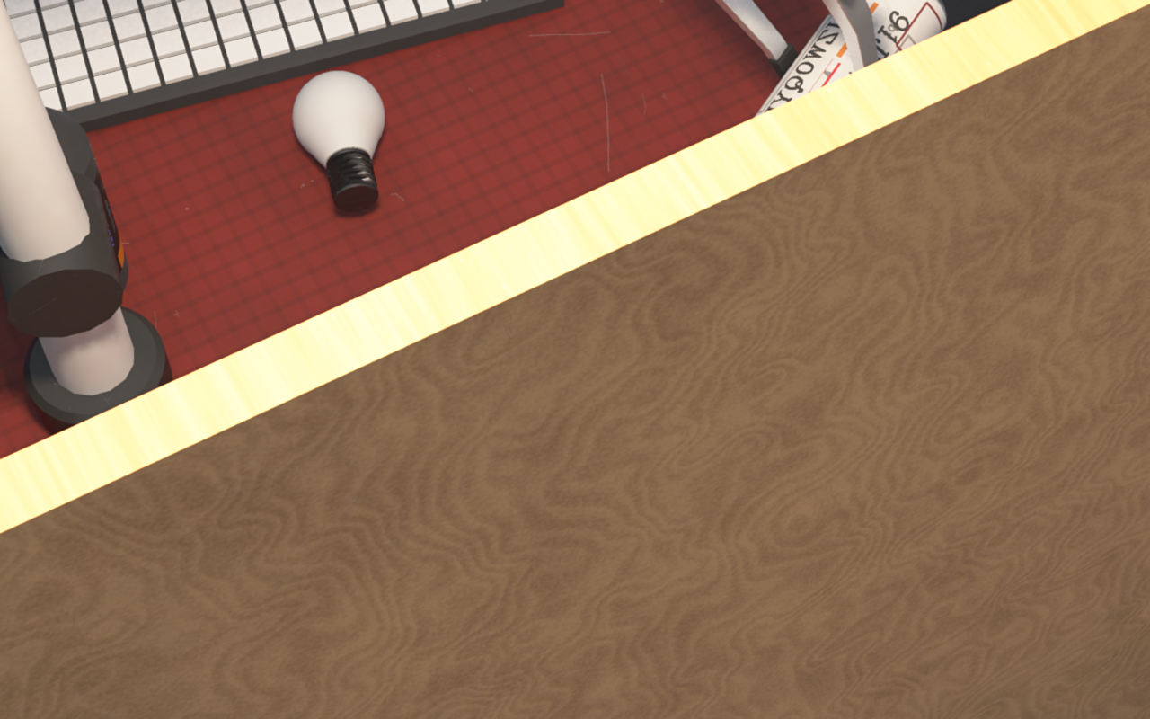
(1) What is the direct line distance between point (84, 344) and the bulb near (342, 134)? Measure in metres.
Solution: 0.20 m.
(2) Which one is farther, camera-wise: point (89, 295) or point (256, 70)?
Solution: Point (256, 70).
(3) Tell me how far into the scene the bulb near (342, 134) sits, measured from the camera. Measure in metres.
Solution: 1.36 m.
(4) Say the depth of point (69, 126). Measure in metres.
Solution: 1.27 m.
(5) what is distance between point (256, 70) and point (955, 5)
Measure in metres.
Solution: 1.38 m.
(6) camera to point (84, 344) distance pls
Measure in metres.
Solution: 1.25 m.
